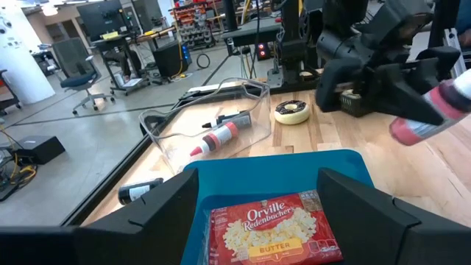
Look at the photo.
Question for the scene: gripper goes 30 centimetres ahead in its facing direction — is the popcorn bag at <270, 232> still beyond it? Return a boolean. False
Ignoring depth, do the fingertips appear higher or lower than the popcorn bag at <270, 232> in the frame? The fingertips are higher in the frame.
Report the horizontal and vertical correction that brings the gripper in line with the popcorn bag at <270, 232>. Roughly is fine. The planar move that aligns the end effector with the popcorn bag at <270, 232> is 3 centimetres to the right and 16 centimetres down.
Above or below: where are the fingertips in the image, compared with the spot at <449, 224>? The fingertips appear above the spot at <449, 224> in the image.
